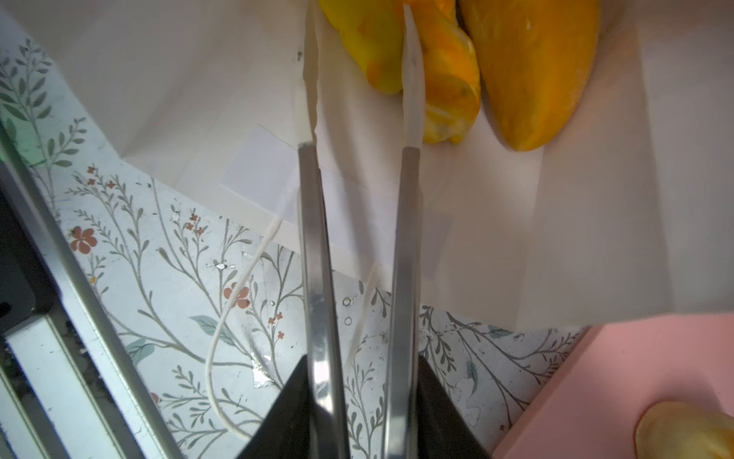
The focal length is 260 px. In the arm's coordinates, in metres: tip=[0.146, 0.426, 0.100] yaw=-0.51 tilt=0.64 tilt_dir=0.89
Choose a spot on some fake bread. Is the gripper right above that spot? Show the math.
Fake bread: at (532, 72)
Spot straight below the gripper: (347, 324)
Offset right in the picture ≈ 0.098 m
Offset up in the picture ≈ 0.136 m
Picture right, in the arm's axes = (cos(yaw), sin(yaw)) = (cos(-0.51), sin(-0.51)) = (0.873, -0.488)
Picture up, in the arm's axes = (-sin(yaw), cos(yaw)) = (0.488, 0.873)
Move = offset right * picture right + offset up * picture up = 0.098 * (0.873, -0.488) + 0.136 * (0.488, 0.873) = (0.152, 0.071) m
Target = tip + move = (0.146, 0.426) + (0.152, 0.071) = (0.298, 0.497) m
Distance to move = sqrt(0.152^2 + 0.071^2) = 0.168 m
Lined up (within 0.02 m)? 0.168 >= 0.02, so no
